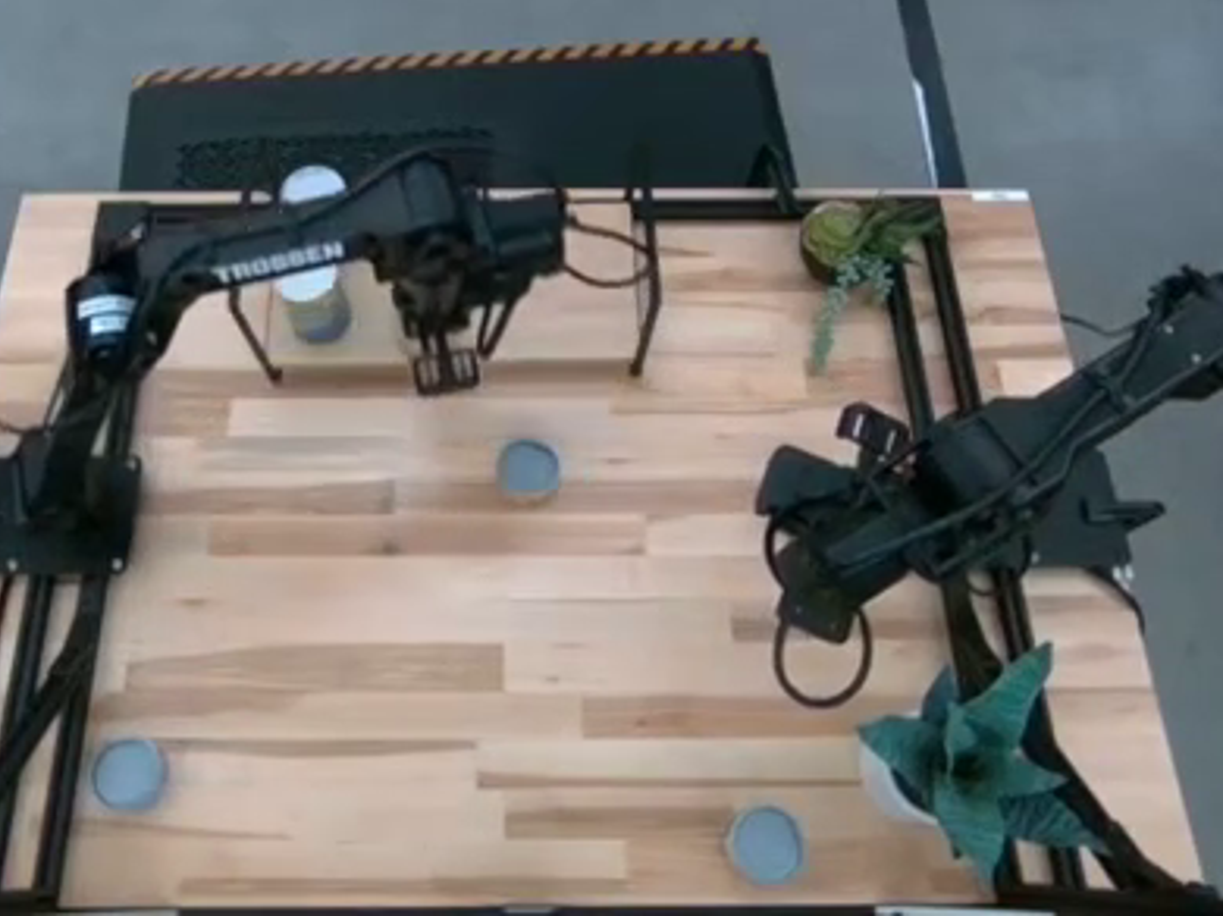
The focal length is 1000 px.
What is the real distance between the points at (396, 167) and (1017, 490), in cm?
45.3
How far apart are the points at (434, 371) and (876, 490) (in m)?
0.378
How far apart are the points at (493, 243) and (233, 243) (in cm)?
19.0
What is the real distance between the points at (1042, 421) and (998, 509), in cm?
6.6
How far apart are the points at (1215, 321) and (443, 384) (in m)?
0.552
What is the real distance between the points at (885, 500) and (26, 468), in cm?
73.1
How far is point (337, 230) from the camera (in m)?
0.701
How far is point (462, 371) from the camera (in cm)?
86.1
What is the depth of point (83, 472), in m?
0.897
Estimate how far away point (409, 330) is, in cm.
89.7
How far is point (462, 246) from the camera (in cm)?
71.7
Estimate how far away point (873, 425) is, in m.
0.773
